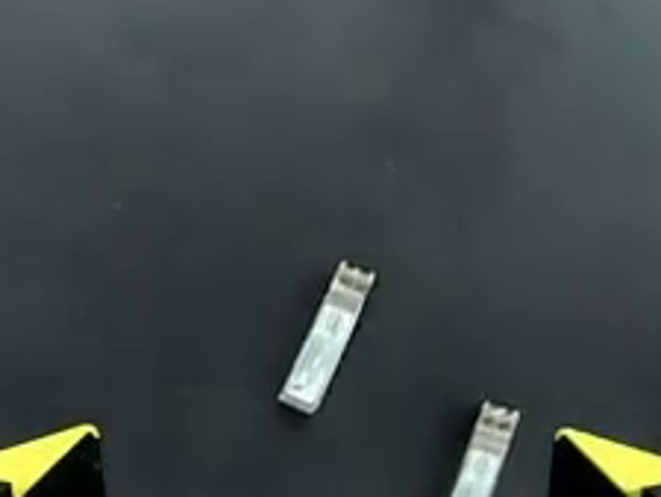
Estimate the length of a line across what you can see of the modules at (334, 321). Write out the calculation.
Actual size ≈ 5.8 cm
Endpoints: (294, 411), (359, 269)
Size in the image = √((359 − 294)² + (411 − 269)²) = 156 px
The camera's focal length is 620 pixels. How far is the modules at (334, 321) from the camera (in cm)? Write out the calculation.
Depth = focal length × actual size ÷ size in the image = 620 × 5.8 ÷ 156 = 23.1 cm
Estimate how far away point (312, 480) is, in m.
0.201
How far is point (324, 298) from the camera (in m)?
0.228
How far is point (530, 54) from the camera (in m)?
0.284
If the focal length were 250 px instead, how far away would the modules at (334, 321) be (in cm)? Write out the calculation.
Depth = focal length × actual size ÷ size in the image = 250 × 5.8 ÷ 156 = 9.3 cm
